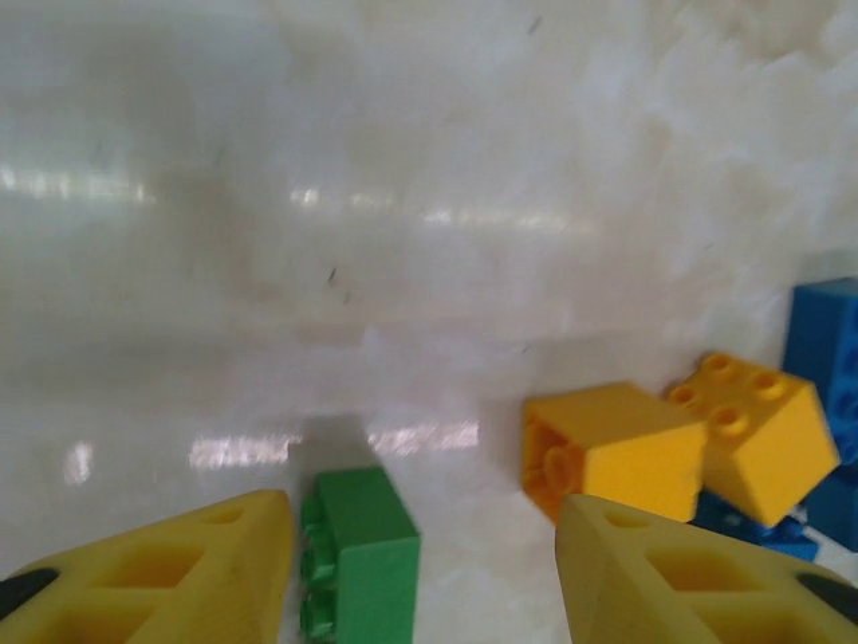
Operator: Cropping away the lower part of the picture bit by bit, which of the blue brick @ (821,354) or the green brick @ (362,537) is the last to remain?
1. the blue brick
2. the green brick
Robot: 1. the blue brick
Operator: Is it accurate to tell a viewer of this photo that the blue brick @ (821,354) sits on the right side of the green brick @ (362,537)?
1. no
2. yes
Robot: 2. yes
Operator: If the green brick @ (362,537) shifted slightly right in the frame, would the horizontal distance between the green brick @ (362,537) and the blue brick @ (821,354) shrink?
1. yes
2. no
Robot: 1. yes
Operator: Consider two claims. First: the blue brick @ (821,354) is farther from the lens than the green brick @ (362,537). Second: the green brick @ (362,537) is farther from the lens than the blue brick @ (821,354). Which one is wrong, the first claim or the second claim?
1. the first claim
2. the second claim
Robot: 2. the second claim
